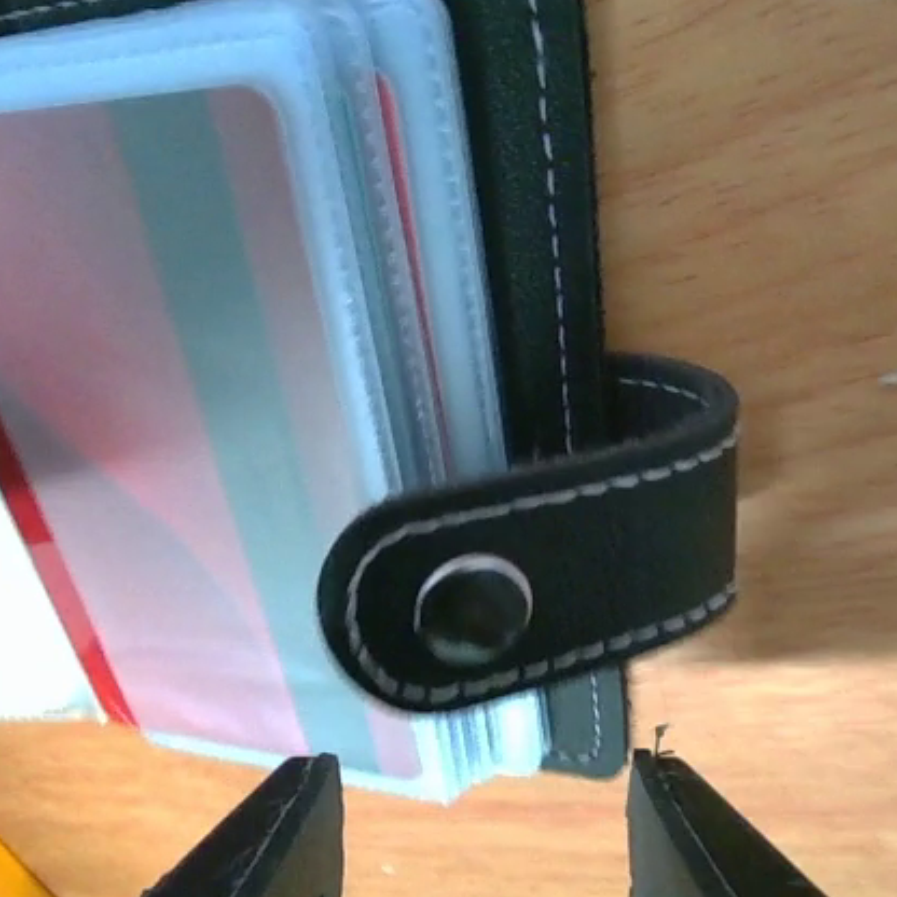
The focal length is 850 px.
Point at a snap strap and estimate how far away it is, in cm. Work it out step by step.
Location: (544, 572)
Endpoints: (357, 682), (737, 439)
Size in the image = √((737 − 357)² + (682 − 439)²) = 451 px
True size ≈ 3.9 cm
Depth = focal length × true size ÷ size in the image = 850 × 3.9 ÷ 451 = 7.4 cm
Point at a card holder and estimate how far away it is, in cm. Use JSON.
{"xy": [488, 587], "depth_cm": 7.1}
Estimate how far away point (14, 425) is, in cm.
10.2
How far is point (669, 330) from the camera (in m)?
0.09
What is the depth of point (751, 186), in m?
0.07
